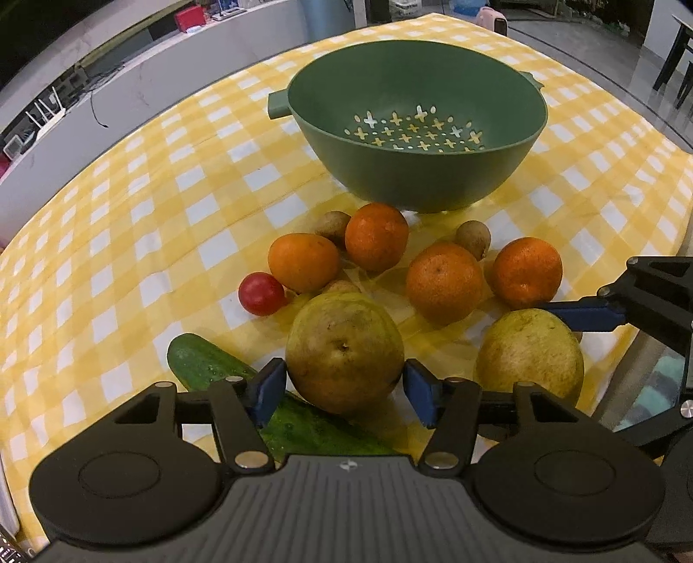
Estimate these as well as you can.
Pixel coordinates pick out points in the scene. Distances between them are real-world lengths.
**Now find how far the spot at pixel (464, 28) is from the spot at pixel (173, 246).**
0.644 m

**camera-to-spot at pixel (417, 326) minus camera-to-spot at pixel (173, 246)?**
-0.053 m

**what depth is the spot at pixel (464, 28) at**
0.450 m

